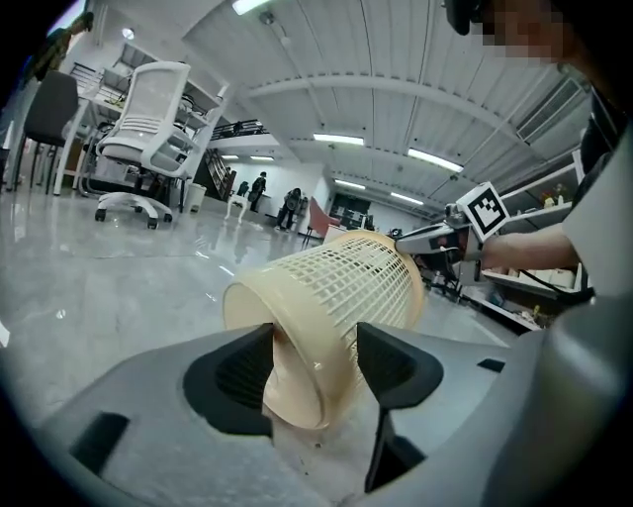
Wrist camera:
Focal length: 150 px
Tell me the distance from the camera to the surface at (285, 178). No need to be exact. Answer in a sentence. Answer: The surface at (285, 178) sits about 5.1 metres away.
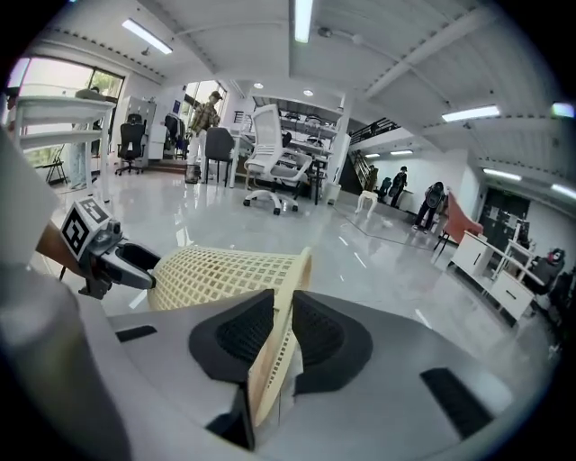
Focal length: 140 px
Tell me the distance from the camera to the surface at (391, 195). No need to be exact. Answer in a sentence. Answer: The surface at (391, 195) sits about 4.1 metres away.
